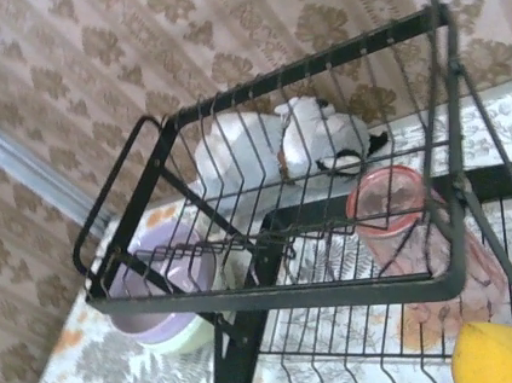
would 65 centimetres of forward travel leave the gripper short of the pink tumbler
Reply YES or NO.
NO

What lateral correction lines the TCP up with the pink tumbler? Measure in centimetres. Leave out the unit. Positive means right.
+22.4

